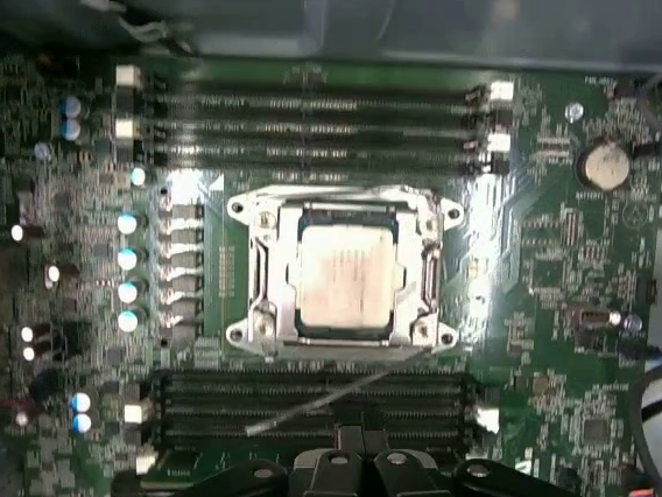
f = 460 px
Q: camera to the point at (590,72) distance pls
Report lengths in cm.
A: 20.3 cm.
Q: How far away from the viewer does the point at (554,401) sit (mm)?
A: 217 mm.
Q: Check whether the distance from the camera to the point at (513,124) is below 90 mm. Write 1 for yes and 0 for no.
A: 0
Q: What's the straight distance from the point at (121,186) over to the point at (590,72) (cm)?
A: 21.1 cm.
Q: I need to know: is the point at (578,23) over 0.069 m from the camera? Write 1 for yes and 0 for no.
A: 1
